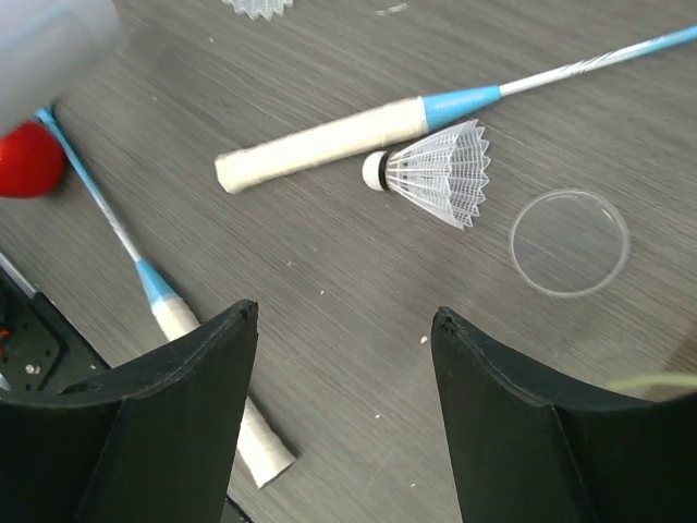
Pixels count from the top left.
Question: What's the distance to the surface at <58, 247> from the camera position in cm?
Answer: 40.6cm

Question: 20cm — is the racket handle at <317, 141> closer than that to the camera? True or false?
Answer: false

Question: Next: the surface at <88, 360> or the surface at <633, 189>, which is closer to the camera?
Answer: the surface at <633, 189>

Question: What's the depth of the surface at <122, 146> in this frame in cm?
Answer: 38.8cm

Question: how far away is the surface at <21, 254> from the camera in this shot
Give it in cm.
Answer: 42.2cm

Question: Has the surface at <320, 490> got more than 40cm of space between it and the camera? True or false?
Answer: false

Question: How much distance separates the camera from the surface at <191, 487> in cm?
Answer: 8.8cm

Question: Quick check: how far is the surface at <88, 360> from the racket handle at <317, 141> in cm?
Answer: 28.6cm

